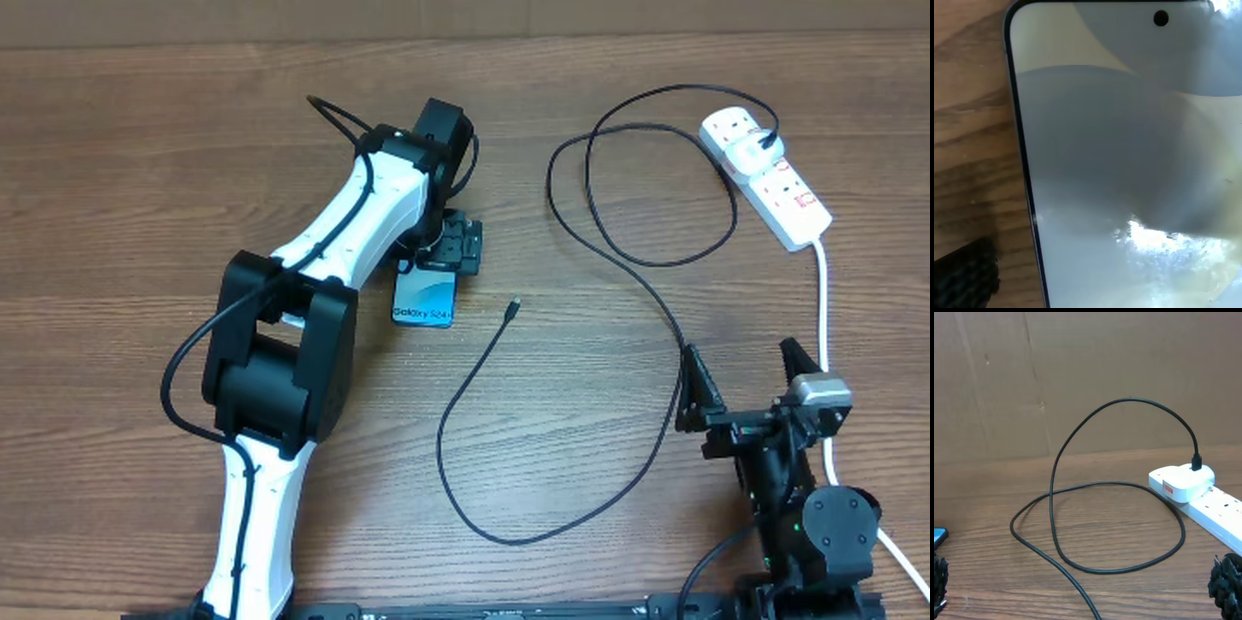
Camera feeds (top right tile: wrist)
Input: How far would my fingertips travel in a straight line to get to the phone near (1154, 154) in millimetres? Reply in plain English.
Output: The distance separating the phone near (1154, 154) from the fingertips is 40 mm.
